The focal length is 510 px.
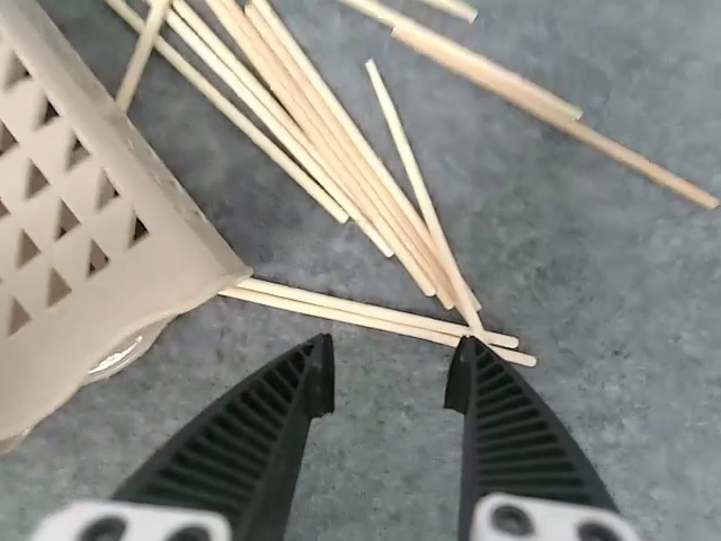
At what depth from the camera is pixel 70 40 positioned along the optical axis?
0.24 m

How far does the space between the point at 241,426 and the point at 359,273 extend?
16.0 centimetres

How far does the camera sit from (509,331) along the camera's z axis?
10.31 inches

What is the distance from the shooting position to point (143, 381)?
243mm

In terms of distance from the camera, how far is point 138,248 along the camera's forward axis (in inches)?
6.52

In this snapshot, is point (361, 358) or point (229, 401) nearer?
point (229, 401)

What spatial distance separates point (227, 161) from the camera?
0.809 ft

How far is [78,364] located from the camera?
0.16 meters

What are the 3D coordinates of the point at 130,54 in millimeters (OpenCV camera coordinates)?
(-116, -103, 244)

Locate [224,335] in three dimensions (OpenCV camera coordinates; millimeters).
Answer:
(-72, 31, 246)

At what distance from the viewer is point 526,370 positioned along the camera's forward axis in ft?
0.88

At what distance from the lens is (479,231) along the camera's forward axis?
10.26 inches

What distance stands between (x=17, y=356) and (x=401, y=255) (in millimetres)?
158

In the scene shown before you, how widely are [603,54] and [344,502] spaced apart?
0.27 m

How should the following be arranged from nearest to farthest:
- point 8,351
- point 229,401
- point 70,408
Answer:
1. point 229,401
2. point 8,351
3. point 70,408

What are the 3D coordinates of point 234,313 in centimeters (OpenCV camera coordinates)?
(-6.7, 2.1, 24.7)

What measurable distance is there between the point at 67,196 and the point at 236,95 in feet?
0.35

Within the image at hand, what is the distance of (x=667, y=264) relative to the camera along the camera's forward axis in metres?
0.28

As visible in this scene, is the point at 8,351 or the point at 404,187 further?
the point at 404,187

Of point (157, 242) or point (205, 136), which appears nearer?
point (157, 242)

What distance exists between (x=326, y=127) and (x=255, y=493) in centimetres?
19.6

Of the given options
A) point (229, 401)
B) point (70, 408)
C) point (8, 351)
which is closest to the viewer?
point (229, 401)

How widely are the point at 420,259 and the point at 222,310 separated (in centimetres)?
10.0
